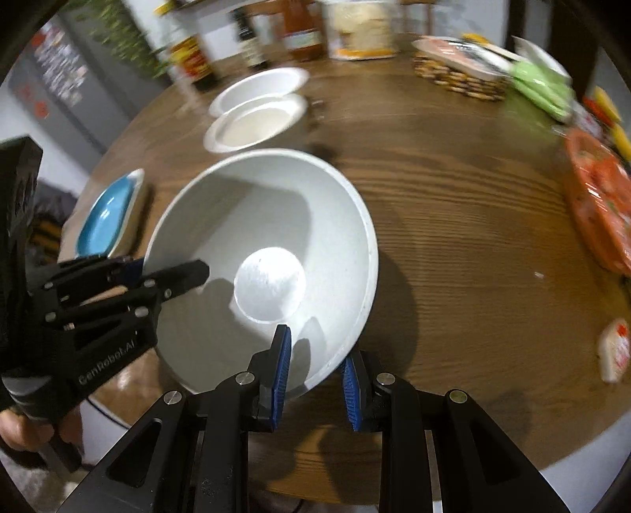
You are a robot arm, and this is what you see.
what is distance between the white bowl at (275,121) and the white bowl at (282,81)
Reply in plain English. Straight-line distance, the white bowl at (275,121) to the white bowl at (282,81): 11.5 centimetres.
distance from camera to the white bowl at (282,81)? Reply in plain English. In camera coordinates, the white bowl at (282,81) has a depth of 24.3 centimetres.
